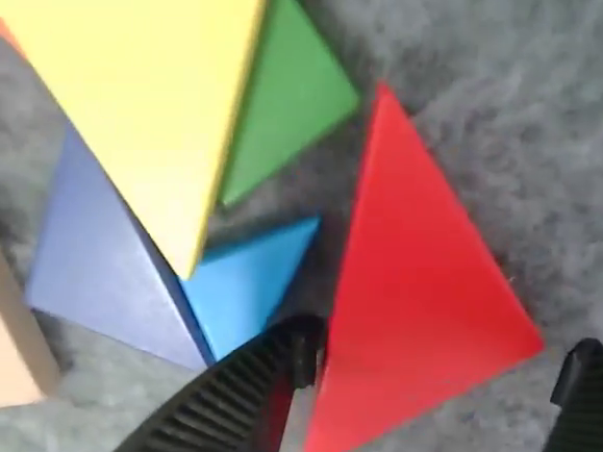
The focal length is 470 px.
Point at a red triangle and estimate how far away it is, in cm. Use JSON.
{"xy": [417, 282], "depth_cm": 10.4}
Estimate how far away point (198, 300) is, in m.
0.109
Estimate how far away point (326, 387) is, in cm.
11.6
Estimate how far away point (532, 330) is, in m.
0.110
